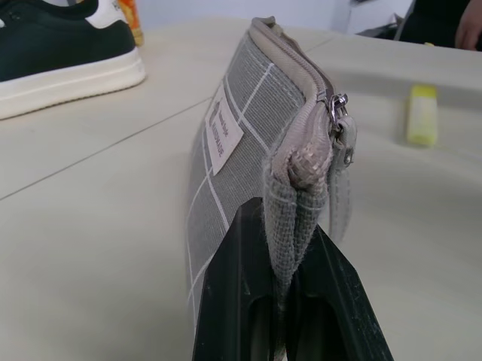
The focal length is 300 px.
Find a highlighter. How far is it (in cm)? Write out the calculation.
Position in the image: (422, 113)
Edge pixels: (406, 115), (437, 115)
Span in pixels = 437 − 406 = 31 px
True span ≈ 2.9 cm
Depth = focal length × true span / span in pixels = 300 × 2.9 / 31 = 28.1 cm
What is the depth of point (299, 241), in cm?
6.3
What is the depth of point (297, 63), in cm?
11.2
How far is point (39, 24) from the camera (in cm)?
30.5
